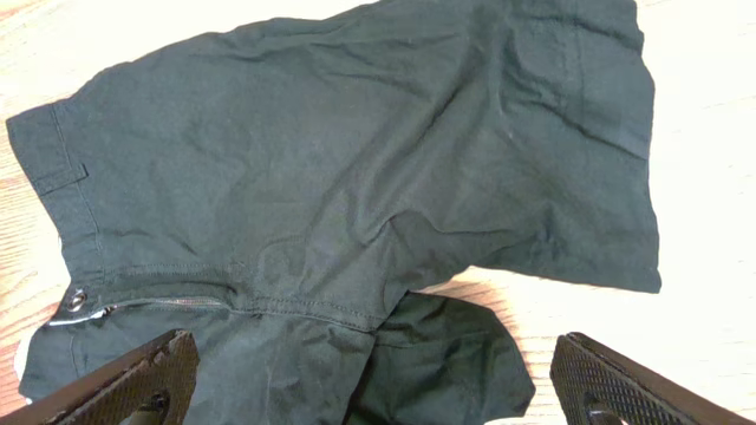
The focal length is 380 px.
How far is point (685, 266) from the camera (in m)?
0.252
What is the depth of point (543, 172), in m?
0.273
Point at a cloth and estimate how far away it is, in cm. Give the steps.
Pixel: (353, 154)
Opposite edges: (53, 222), (651, 206)
Size in the image = sqrt((651 - 53)**2 + (222 - 206)**2) = 598 px
Real size ~ 47.6 cm
Depth = focal length * real size / size in the image = 380 * 47.6 / 598 = 30.2 cm
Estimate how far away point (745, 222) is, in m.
0.248
